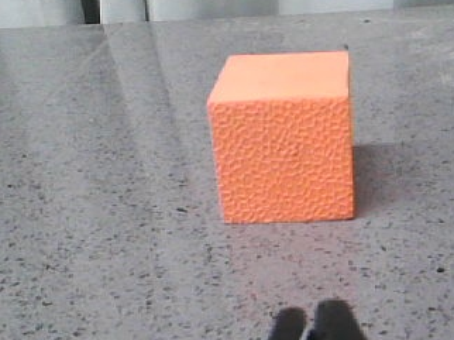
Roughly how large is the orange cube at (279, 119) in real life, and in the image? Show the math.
Actual size ≈ 8.2 cm
Edges: (277, 53), (284, 220)
Apparent size = √((284 - 277)² + (220 - 53)²) = 167 px
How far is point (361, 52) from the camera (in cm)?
53.3
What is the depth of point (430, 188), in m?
0.34
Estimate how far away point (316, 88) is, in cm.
29.8
